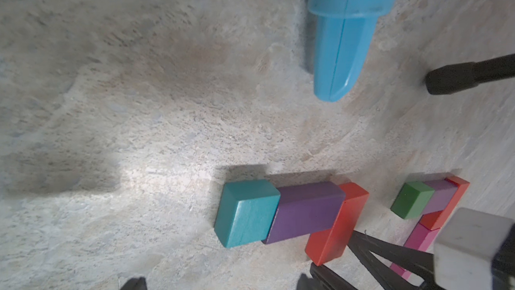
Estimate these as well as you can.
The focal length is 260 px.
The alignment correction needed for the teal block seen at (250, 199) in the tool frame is 13 mm to the right and 2 mm up.
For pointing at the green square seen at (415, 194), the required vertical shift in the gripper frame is down.
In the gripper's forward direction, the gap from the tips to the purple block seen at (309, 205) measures 61 mm.
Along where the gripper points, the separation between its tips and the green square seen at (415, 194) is 127 mm.
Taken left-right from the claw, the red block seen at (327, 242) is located 76 mm to the right.
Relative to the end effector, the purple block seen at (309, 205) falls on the right.
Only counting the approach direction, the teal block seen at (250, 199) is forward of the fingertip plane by 43 mm.
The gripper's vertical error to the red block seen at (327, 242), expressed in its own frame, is 61 mm down.
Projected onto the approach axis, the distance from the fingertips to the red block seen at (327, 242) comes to 75 mm.
